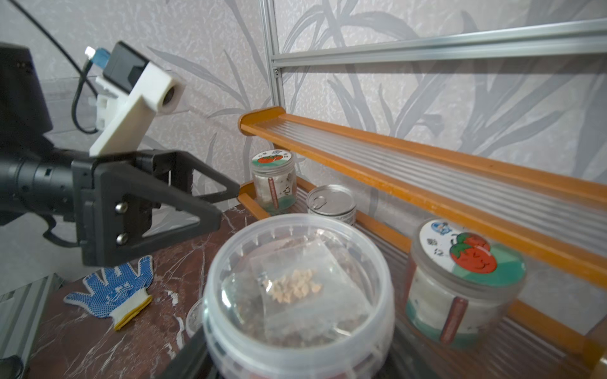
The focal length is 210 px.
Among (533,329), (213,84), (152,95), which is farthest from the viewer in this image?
(213,84)

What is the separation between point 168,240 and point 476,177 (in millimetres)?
264

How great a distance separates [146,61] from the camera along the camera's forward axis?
0.548 feet

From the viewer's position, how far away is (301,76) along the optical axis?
0.645 meters

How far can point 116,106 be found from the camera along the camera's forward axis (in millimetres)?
173

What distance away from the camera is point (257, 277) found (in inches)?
3.38

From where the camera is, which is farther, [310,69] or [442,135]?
[310,69]

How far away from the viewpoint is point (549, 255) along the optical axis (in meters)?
0.123

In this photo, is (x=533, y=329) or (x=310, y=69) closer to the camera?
(x=533, y=329)

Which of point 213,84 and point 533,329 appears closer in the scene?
point 533,329

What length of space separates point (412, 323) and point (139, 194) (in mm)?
274

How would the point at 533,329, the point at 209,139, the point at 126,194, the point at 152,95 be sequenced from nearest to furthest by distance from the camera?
the point at 126,194
the point at 152,95
the point at 533,329
the point at 209,139

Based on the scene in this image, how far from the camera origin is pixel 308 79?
0.628m

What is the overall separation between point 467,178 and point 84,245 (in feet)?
0.994

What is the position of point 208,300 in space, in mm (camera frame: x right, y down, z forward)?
(-34, 38, 77)

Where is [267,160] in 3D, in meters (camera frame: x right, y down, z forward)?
(-0.067, -0.050, 0.395)

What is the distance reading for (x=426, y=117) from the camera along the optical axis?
42.5cm

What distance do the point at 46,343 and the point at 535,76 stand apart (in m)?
0.910

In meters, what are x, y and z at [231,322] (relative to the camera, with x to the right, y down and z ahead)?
(-0.025, 0.043, 0.074)

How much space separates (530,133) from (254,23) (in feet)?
2.278

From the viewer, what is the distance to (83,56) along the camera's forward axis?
456 mm

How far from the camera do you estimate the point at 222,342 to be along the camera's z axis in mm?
68

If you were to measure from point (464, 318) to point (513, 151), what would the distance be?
0.295 metres
